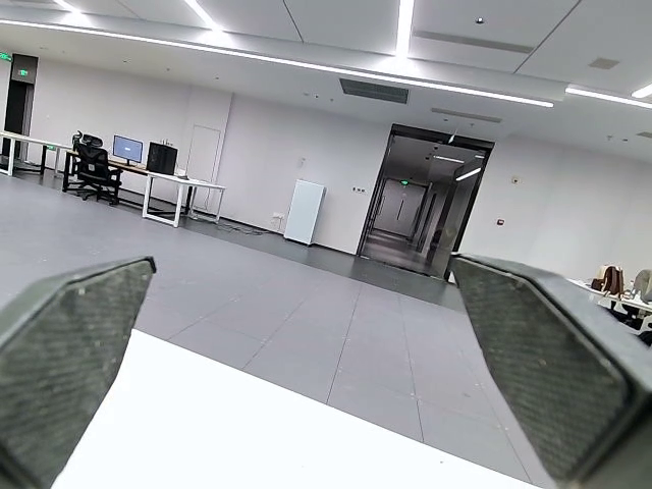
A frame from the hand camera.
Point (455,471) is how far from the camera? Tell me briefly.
0.400 metres from the camera.
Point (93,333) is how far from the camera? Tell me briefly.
0.069 metres from the camera.
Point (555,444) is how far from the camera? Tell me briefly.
0.060 metres from the camera.
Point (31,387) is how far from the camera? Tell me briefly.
0.052 metres from the camera.
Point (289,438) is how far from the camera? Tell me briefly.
0.389 metres from the camera.
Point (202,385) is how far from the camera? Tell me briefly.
0.443 metres from the camera.
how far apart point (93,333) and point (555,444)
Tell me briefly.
That's roughly 0.099 metres.
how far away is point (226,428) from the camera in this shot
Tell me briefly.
I'd estimate 0.382 metres.
